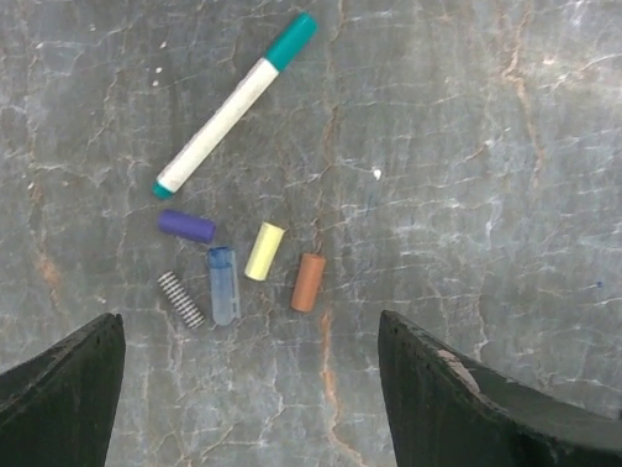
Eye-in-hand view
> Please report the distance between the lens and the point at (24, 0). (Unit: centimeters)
29.1 cm.
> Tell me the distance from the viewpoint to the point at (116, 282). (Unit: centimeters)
30.4 cm, roughly.
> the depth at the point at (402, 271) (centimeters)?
It's 29.6 cm away.
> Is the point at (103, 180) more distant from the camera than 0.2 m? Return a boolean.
true
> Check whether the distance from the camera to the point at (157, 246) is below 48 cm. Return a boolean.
true
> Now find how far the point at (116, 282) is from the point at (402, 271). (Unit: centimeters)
Close to 16.4 cm.
